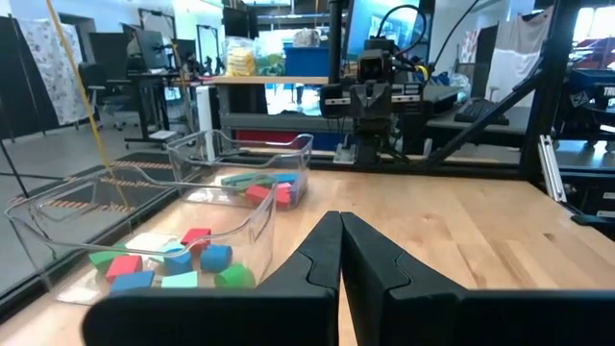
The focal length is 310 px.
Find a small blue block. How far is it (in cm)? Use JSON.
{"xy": [216, 256], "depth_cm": 30.2}
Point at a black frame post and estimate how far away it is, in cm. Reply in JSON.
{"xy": [558, 46], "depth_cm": 59.2}
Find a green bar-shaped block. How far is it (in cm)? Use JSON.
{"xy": [101, 259], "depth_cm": 35.3}
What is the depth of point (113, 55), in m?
4.465
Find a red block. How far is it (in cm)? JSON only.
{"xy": [127, 264], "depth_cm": 33.0}
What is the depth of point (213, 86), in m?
2.513
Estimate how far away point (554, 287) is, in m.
0.352
